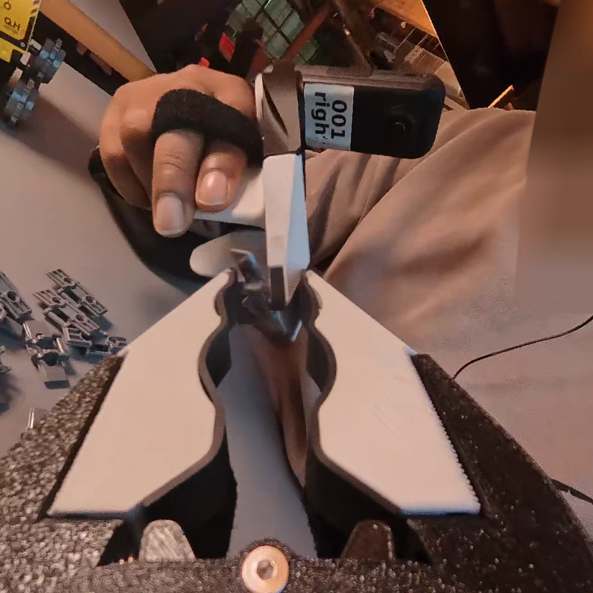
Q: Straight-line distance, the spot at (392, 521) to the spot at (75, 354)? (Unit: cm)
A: 19.9 centimetres.
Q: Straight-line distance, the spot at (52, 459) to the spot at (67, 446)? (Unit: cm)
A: 0.3 centimetres.
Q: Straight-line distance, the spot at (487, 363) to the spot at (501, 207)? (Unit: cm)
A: 11.8 centimetres.
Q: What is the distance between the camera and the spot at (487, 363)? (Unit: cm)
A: 25.3 centimetres.
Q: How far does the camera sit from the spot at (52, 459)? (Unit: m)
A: 0.067 metres.
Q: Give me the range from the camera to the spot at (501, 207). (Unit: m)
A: 0.299 metres.
